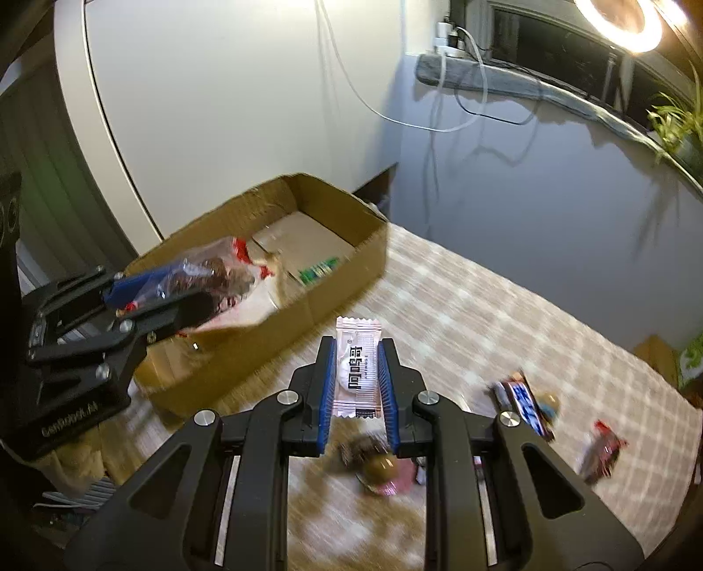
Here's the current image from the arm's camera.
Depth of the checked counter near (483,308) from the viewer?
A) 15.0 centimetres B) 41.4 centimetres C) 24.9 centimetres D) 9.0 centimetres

C

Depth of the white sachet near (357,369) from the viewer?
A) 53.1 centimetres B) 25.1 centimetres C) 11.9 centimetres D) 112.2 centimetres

C

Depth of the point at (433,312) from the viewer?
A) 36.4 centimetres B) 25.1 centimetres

B

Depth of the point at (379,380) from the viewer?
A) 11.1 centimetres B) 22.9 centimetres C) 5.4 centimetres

A

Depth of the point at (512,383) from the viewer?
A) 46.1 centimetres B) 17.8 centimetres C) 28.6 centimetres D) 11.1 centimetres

B

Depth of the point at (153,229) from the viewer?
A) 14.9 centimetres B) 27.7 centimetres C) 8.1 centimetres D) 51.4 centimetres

B

